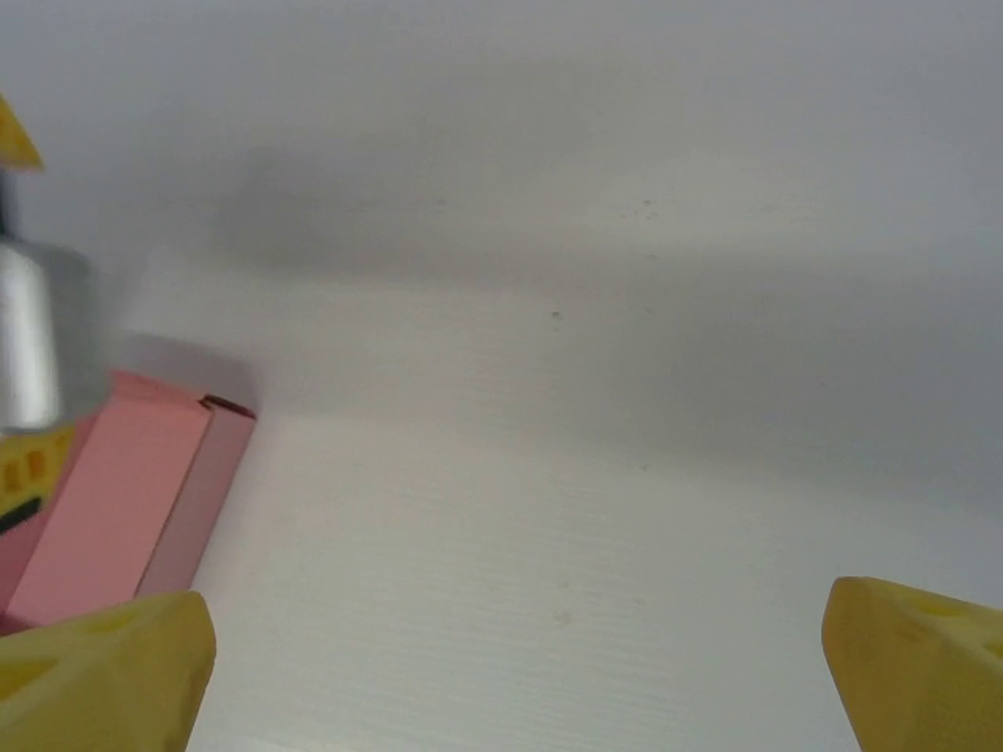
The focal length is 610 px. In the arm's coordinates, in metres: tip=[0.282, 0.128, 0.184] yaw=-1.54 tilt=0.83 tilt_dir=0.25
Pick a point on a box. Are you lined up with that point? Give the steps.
Box: at (133, 494)
Where the gripper would land if lowered straight down: (608, 602)
Error right in the image ≈ -0.230 m
Error up in the image ≈ 0.051 m
Image right, in the arm's axes = (cos(yaw), sin(yaw)) = (cos(-1.54), sin(-1.54)) = (0.031, -1.000)
Image up, in the arm's axes = (-sin(yaw), cos(yaw)) = (1.000, 0.031)
Move = error right × image right + error up × image up = -0.230 × (0.031, -1.000) + 0.051 × (1.000, 0.031) = (0.044, 0.232) m
Goal = tip + move = (0.282, 0.128) + (0.044, 0.232) = (0.326, 0.360) m
Distance to move = √(0.044² + 0.232²) = 0.236 m
Lined up (within 0.02 m)? 0.236 ≥ 0.02, so no
